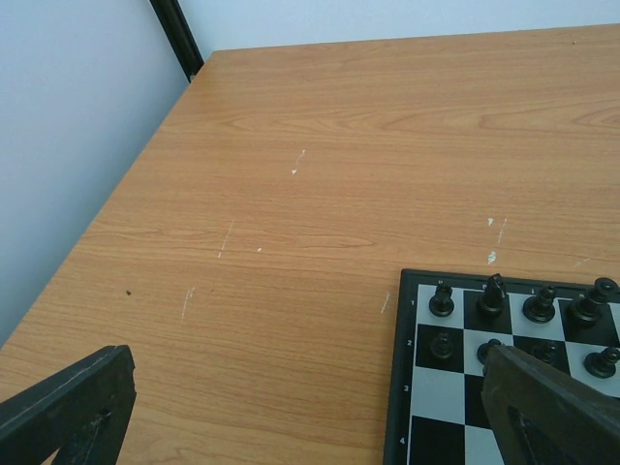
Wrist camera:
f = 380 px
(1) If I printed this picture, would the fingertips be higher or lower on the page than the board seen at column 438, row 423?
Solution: higher
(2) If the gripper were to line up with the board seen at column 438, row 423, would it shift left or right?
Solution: right
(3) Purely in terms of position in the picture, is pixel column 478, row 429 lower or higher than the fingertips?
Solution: lower
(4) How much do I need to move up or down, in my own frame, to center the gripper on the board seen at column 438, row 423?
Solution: 133 mm down
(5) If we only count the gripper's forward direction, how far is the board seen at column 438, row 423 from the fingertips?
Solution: around 91 mm
